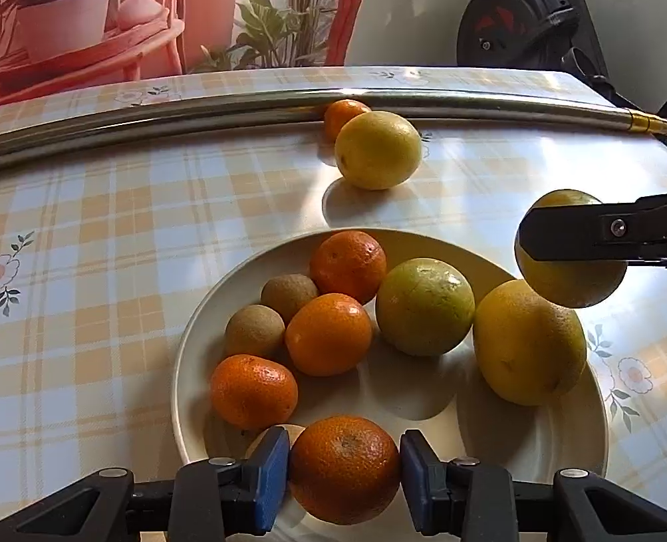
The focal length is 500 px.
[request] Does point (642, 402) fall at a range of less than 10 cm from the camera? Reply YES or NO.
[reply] NO.
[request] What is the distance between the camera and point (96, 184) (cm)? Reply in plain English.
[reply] Roughly 32.6 cm from the viewpoint.
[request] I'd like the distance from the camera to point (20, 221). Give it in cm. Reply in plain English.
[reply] Roughly 29.0 cm.
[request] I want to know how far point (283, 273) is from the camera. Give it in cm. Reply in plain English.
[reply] I'd say 25.6 cm.
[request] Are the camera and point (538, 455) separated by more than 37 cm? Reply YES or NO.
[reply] NO.
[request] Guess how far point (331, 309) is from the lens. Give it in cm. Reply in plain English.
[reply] Its depth is about 21.7 cm.
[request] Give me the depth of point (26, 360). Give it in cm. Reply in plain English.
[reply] I'd say 21.8 cm.
